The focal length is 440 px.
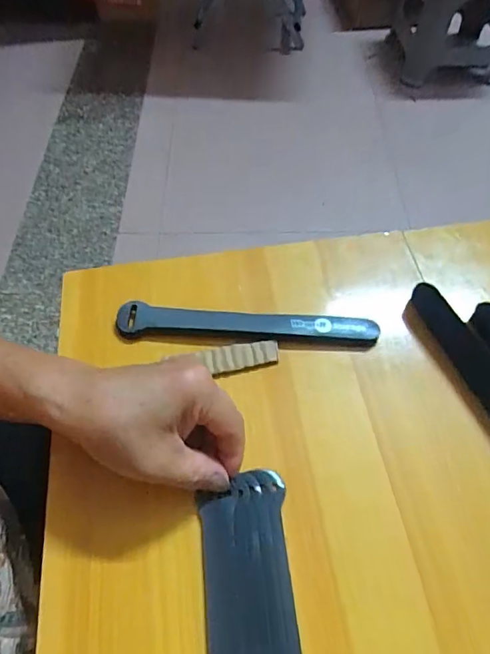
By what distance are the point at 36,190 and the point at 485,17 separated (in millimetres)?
1585

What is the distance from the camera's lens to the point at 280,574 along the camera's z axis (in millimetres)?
263

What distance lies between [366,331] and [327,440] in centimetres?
8.7

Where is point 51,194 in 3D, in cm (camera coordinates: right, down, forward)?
(-50.5, -34.5, 115.8)

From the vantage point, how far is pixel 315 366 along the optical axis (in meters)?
0.33

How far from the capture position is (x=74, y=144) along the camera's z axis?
4.317 ft

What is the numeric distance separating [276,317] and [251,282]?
72mm

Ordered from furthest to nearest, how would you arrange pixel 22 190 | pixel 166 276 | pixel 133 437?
pixel 22 190
pixel 166 276
pixel 133 437

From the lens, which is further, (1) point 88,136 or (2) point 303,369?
(1) point 88,136

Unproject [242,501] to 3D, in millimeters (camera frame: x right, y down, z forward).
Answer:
(-2, 109, 276)

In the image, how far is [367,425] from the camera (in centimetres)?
31.3

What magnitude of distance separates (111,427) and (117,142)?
124.3cm

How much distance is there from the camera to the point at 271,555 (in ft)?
0.87

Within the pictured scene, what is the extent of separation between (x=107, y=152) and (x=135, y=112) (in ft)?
0.61

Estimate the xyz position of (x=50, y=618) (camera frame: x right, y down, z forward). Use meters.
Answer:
(-0.116, 0.173, 0.263)

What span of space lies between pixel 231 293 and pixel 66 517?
0.22 meters

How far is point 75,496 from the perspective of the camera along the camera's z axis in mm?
279

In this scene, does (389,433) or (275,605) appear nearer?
(275,605)

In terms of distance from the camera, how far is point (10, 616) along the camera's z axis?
0.28 m

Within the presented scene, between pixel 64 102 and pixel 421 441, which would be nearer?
pixel 421 441

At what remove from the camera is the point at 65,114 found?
4.342 ft

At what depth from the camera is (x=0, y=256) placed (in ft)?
5.75

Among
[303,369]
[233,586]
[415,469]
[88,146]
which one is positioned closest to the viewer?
[233,586]
